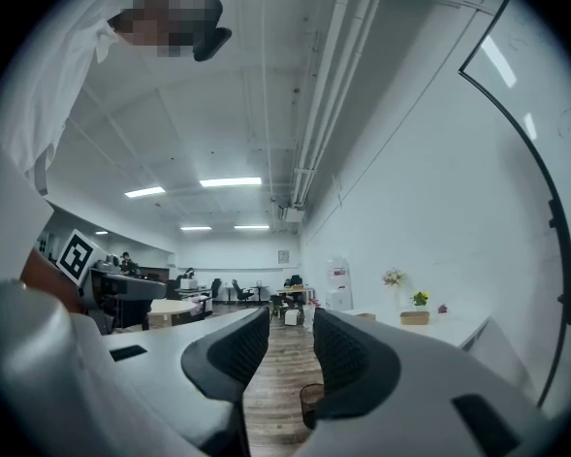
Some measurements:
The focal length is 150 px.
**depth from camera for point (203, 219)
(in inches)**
Around 215.2 inches

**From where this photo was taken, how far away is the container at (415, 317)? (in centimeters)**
Around 52.4 centimeters

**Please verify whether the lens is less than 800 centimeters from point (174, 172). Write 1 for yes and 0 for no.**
1

